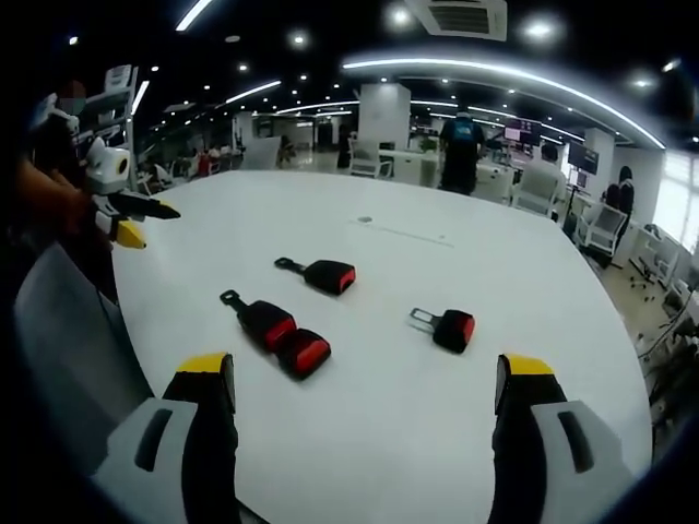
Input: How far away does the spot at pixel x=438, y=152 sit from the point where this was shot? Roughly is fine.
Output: 118 in
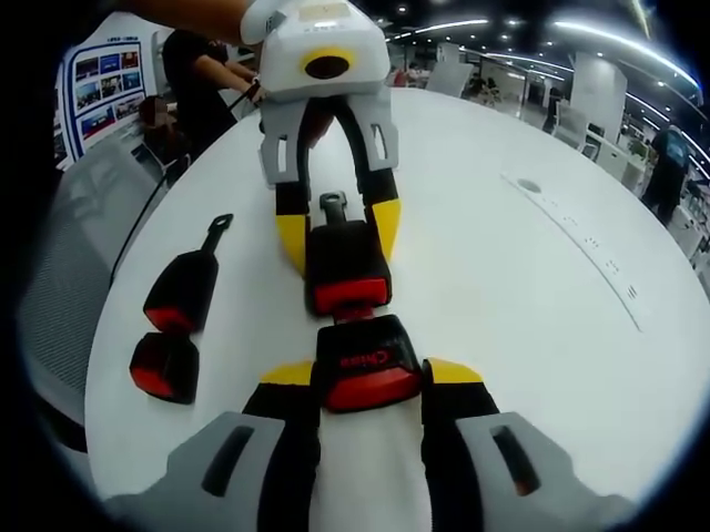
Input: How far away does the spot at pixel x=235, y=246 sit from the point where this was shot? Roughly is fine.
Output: 8 in
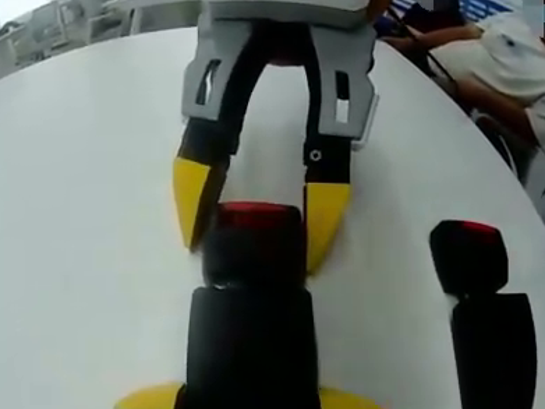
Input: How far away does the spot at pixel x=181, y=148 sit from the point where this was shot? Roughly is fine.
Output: 6 in
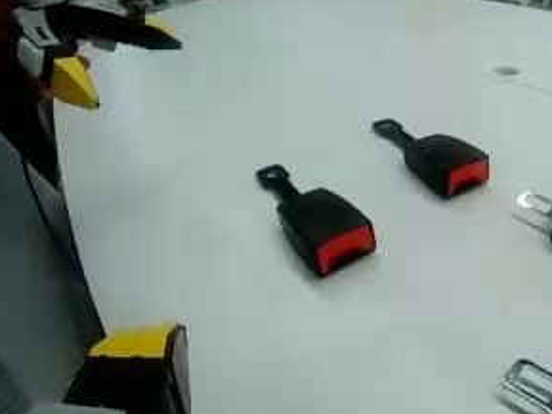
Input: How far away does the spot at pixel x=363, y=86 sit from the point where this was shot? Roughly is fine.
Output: 21 in
